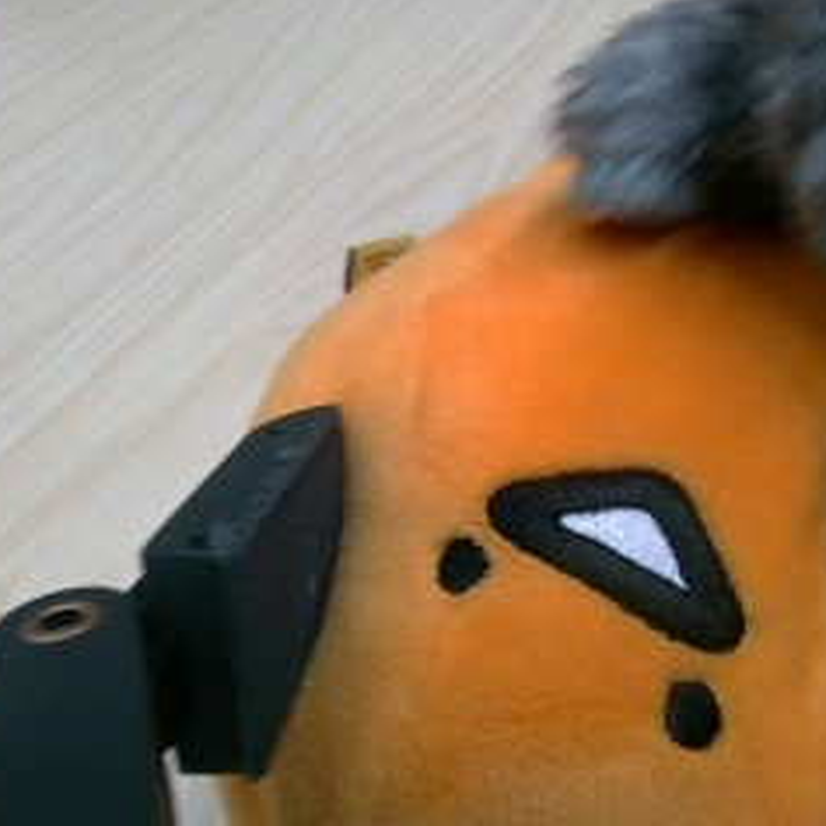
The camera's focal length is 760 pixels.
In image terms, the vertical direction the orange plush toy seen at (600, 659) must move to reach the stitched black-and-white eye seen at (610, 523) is up.
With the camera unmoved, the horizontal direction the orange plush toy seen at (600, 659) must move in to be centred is left.
